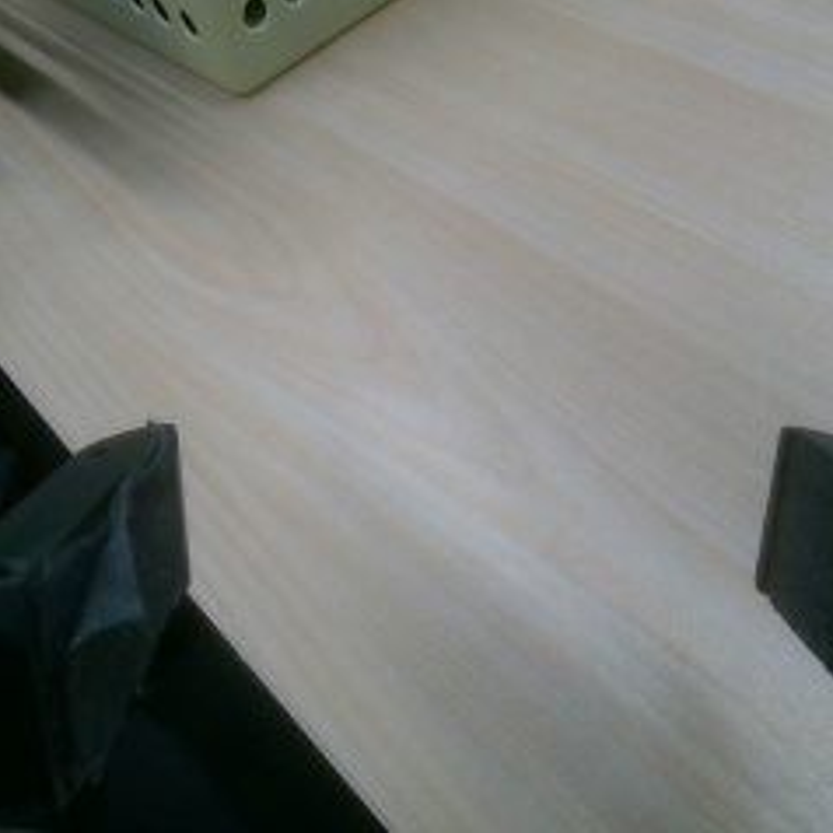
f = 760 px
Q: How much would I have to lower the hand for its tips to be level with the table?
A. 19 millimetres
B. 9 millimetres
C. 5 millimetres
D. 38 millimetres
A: D
